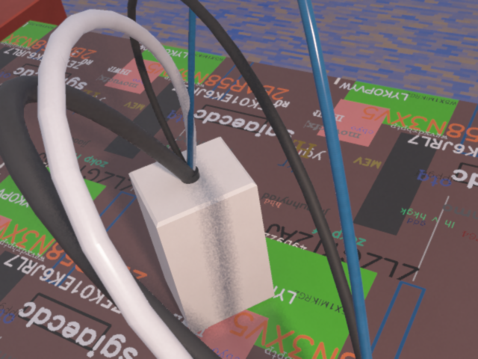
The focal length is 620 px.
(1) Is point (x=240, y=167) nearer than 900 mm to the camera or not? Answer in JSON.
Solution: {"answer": true}
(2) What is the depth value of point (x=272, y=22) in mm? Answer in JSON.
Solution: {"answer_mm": 2456}
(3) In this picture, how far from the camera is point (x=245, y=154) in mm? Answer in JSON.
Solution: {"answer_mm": 594}
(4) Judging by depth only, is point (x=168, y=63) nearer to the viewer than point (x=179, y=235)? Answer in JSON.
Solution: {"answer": true}
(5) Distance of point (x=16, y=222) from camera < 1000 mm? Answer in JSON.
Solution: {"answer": true}
